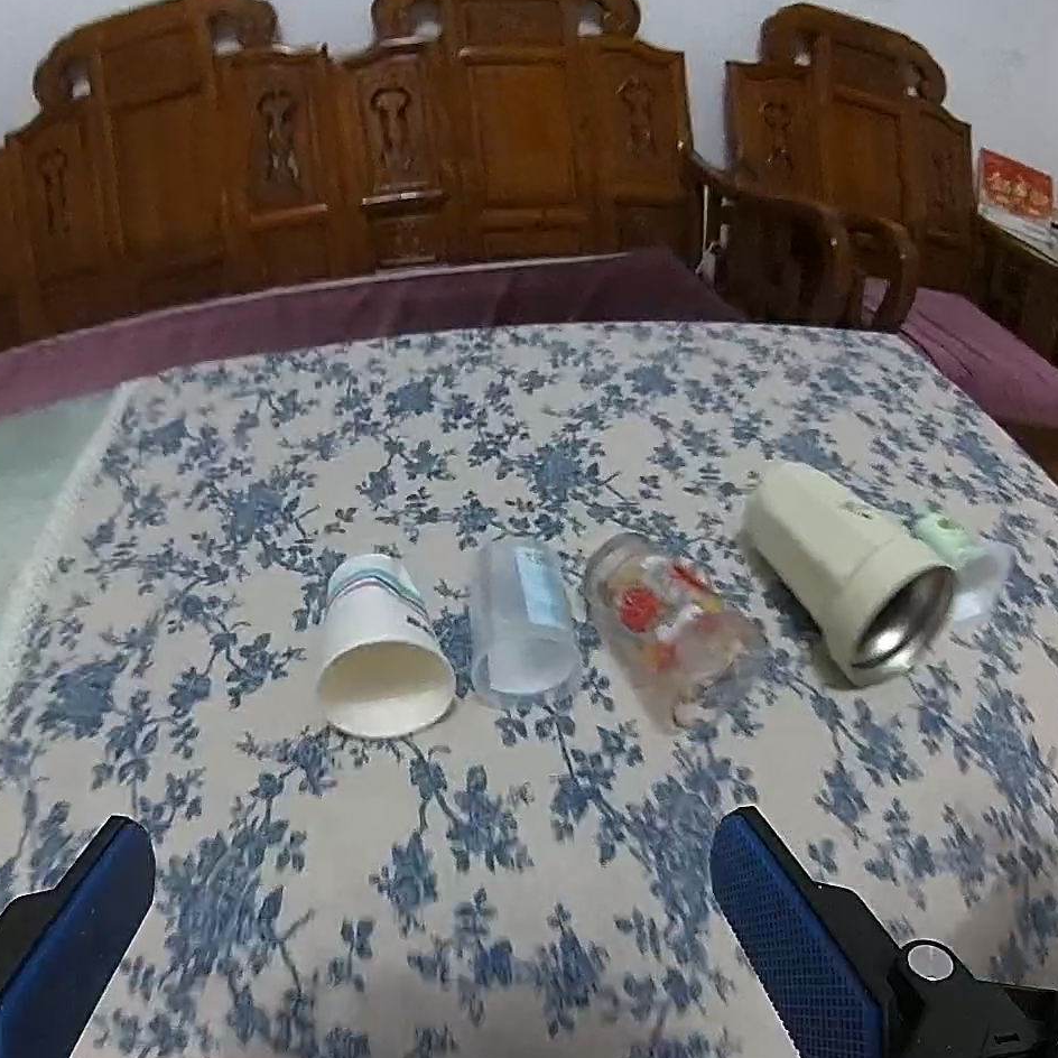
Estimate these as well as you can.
Input: Estimate the actual length of the white paper cup at (387, 678).
[A] 20.7 centimeters
[B] 4.8 centimeters
[C] 9.9 centimeters
Output: C
Input: Across, is the white paper cup at (387, 678) bigger than 10 centimeters?
[A] Yes
[B] No
Output: B
Input: Find the distance between the white paper cup at (387, 678) and the camera.
[A] 34.7 centimeters
[B] 49.3 centimeters
Output: A
